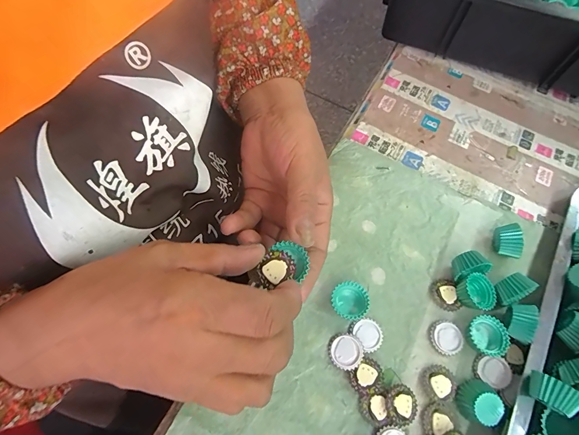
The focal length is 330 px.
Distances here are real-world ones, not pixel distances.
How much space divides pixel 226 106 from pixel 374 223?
183mm

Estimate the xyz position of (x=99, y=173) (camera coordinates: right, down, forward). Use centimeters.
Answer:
(-12.3, -2.8, 21.6)

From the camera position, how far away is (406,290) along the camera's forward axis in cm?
30.6

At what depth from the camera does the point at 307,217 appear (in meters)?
0.238

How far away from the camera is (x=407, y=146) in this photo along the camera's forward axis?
371 mm

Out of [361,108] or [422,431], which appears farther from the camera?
[361,108]

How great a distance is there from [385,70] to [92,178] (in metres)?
0.363

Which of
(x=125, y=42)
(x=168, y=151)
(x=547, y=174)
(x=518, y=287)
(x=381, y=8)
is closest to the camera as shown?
(x=125, y=42)

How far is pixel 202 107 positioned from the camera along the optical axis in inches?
9.71

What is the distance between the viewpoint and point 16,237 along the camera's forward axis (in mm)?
177

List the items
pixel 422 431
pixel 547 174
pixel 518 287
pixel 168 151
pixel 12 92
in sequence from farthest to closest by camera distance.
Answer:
pixel 547 174
pixel 518 287
pixel 422 431
pixel 168 151
pixel 12 92

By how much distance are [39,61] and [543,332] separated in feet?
1.287

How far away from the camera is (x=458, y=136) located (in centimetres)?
38.1

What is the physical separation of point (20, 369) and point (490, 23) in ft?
1.619

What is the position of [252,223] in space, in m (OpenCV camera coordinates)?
(-0.031, 0.005, 0.279)

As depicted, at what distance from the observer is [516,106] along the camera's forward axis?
405 mm

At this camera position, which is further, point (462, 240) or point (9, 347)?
point (462, 240)

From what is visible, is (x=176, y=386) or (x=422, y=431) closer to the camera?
(x=176, y=386)

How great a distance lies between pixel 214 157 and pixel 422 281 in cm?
22.5

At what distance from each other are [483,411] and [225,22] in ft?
1.268

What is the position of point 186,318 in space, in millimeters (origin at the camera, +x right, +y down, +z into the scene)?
(-49, 48, 159)

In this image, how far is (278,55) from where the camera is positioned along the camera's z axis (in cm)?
28.8

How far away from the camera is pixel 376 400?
263 mm
